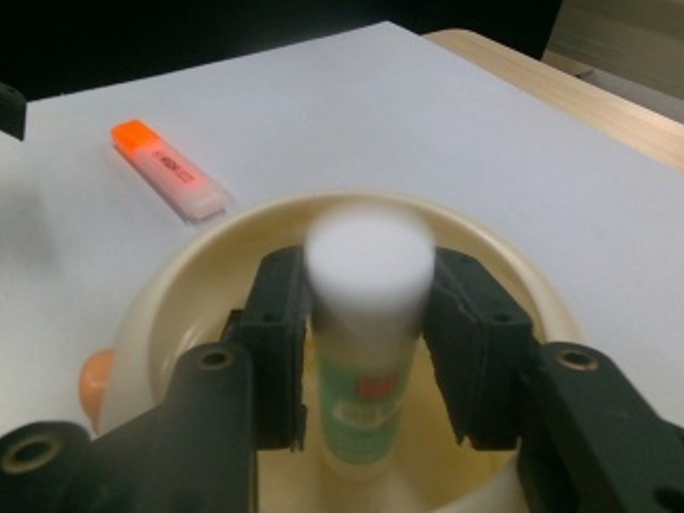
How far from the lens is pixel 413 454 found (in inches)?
6.60

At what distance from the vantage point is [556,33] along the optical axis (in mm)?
1512

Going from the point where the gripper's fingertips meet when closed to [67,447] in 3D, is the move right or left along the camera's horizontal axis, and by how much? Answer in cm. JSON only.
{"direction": "left", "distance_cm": 3.7}

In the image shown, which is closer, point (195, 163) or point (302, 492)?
point (302, 492)

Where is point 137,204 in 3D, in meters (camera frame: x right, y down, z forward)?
(-0.125, -0.032, 0.278)

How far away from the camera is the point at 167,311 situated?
0.100 m

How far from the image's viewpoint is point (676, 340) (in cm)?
20.4

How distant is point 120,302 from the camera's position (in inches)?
8.76

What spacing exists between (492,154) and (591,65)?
1432 millimetres

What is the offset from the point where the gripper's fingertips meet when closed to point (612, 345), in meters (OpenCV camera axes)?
(0.112, 0.030, 0.090)

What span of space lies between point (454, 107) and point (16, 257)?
308 mm

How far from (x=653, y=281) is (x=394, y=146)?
17.0cm

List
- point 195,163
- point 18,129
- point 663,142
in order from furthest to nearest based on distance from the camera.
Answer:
1. point 663,142
2. point 195,163
3. point 18,129

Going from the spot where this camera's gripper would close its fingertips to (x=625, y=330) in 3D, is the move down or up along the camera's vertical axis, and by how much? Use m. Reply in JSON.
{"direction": "down", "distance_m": 0.024}

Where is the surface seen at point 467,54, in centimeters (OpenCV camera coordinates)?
(13.0, -21.2, 49.1)

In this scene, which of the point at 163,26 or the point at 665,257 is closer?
the point at 665,257

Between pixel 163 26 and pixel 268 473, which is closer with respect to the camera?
pixel 268 473

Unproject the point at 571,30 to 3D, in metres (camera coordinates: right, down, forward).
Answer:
(0.714, -0.703, 1.467)

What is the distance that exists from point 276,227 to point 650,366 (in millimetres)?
173

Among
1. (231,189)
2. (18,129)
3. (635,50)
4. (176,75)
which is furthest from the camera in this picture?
(635,50)

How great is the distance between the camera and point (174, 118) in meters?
0.356

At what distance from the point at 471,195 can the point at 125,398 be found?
0.786ft

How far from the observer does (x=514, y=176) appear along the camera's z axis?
0.957 feet

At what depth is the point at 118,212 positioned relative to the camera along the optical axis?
27.3 cm

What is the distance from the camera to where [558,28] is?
4.926 ft

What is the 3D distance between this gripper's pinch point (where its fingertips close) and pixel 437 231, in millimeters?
23

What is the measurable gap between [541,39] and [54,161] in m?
1.204
